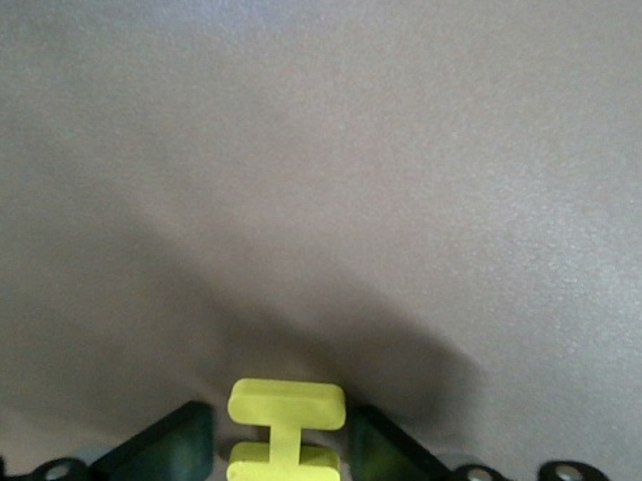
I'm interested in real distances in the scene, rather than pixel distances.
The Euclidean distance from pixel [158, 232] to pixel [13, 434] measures 3.0 inches.
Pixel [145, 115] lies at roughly 4.9 inches from the camera.
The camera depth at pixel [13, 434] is 5.7 inches.
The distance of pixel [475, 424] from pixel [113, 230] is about 4.4 inches.
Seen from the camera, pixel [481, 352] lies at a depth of 5.4 inches.
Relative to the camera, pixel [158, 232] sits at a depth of 5.1 inches.
